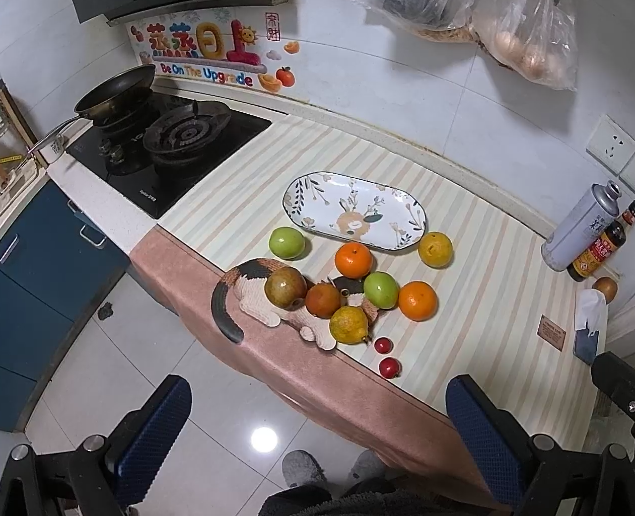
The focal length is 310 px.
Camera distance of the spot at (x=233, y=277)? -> 54 cm.
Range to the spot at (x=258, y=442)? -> About 104 cm from the camera.
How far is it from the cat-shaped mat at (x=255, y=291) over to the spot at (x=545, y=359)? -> I'd say 56 cm.
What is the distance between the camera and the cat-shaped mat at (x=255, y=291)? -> Roughly 52 cm from the viewpoint.
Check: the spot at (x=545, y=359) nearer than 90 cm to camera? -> Yes.
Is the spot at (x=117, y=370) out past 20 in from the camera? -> Yes.
